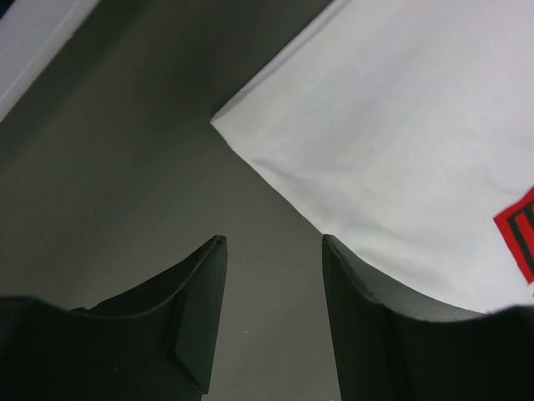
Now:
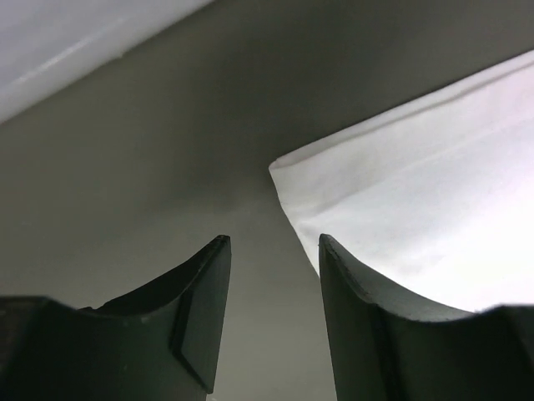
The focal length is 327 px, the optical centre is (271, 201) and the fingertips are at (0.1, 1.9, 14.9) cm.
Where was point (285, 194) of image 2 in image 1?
[230, 137]
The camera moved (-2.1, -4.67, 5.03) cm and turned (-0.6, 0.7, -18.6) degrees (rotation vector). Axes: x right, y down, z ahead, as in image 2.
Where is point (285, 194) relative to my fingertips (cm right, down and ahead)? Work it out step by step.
Same point in image 1: (230, 137)
Lens distortion: small
Corrected for the turn = (230, 137) rotated by (0.6, -0.7, 18.6) degrees = (249, 123)
Parallax in y = 123 − 194 = -71 px
Pixels from centre = 123 − 201 = -78 px
Depth = (focal length × move down − pixels from centre × move ahead) ÷ parallax = (327 × (-4.67) − (-78) × 5.03) ÷ (-71) = (-1527.09 − (-392.34)) ÷ (-71) = -1134.75 ÷ (-71) = 16.0 cm
Right of the camera = (x − centre x) × depth ÷ focal length = (285 − 271) × 16.0 ÷ 327 = 0.7 cm
Down from the camera = (y − centre y) × depth ÷ focal length = (194 − 201) × 16.0 ÷ 327 = -0.3 cm
From the fingertips = (right, down, depth) − fingertips = (0.7, -0.3, 16.0) − (0.1, 1.9, 14.9) = (0.6, -2.2, 1.1) cm
Would the fingertips close on that exact spot? no
